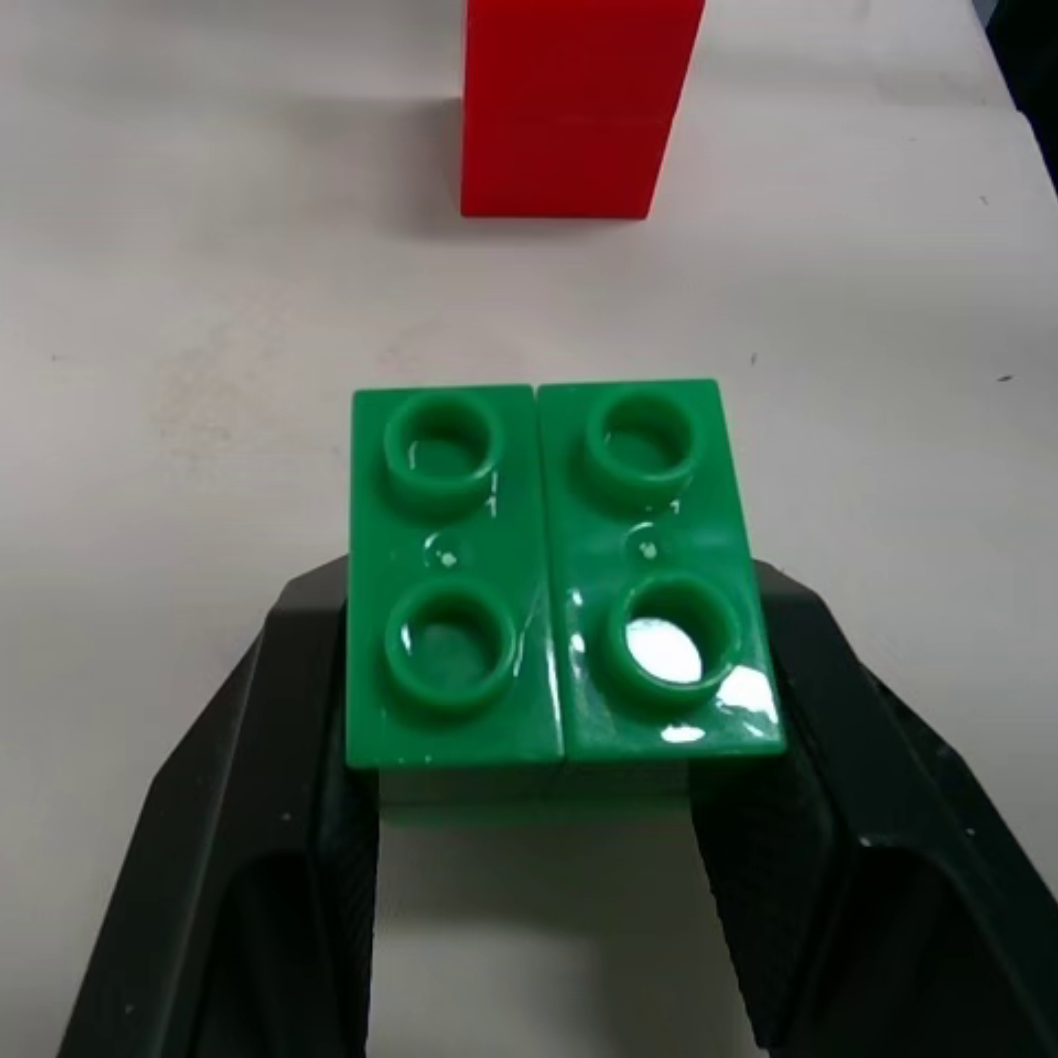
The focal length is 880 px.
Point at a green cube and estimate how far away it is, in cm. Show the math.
Position in the image: (450, 671)
Opposite edges: (442, 390), (456, 802)
Size in the image = sqrt((456 - 442)^2 + (802 - 390)^2) = 412 px
Actual size ≈ 3.6 cm
Depth = focal length * actual size / size in the image = 880 * 3.6 / 412 = 7.7 cm
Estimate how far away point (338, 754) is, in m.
0.07
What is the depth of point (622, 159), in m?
0.14
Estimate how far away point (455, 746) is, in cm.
6.7
